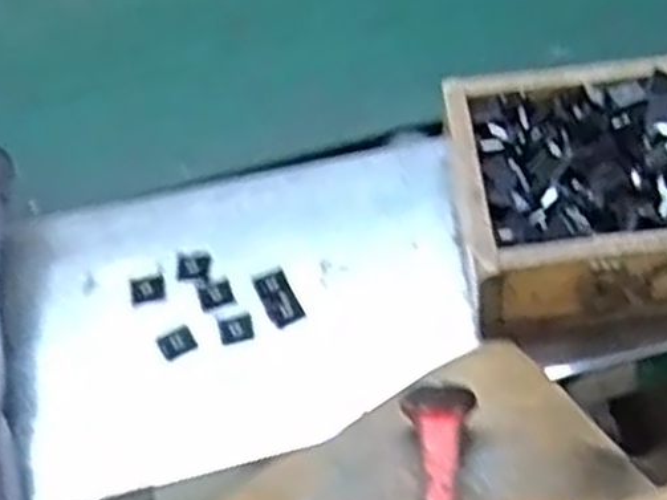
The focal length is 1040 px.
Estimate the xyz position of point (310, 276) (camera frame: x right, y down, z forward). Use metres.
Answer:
(-0.012, 0.016, 0.616)

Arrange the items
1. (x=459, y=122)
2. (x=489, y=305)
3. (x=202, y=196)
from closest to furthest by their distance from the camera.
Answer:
(x=489, y=305)
(x=459, y=122)
(x=202, y=196)

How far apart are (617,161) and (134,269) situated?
28.7cm

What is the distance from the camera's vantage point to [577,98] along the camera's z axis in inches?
24.25

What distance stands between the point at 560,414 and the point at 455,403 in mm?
60

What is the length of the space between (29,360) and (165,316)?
74mm

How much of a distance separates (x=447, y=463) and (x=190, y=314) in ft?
0.661

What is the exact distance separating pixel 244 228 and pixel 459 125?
0.145 metres

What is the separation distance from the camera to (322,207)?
2.117ft

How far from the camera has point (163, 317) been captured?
60.9 centimetres

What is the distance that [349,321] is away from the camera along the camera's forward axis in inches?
23.69

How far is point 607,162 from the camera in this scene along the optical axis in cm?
59.1

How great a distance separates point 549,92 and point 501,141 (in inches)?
1.63

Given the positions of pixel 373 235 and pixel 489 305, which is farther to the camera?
pixel 373 235

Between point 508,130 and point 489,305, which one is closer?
point 489,305

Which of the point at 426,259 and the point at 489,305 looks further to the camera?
the point at 426,259

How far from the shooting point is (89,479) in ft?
1.834

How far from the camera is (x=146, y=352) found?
597 millimetres

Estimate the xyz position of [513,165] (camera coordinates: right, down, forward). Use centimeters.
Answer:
(10.5, -5.0, 59.9)

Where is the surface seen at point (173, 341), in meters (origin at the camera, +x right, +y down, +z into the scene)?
(-0.085, 0.051, 0.593)

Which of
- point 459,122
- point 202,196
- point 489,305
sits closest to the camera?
point 489,305

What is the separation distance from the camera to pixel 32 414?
0.585 m

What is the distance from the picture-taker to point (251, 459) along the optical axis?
550 millimetres
